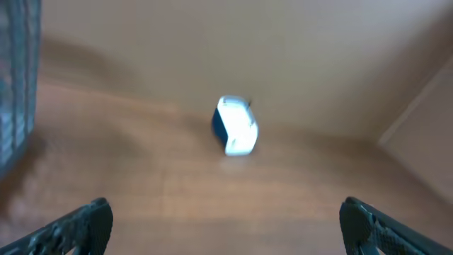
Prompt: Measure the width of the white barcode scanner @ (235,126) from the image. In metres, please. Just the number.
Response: 0.111

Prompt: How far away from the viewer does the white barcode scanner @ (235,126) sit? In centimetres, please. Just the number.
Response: 55.8

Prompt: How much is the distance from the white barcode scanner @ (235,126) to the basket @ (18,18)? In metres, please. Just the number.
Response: 0.413

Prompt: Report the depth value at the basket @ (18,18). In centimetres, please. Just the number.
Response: 24.3

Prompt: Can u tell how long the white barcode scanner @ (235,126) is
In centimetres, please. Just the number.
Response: 16.1

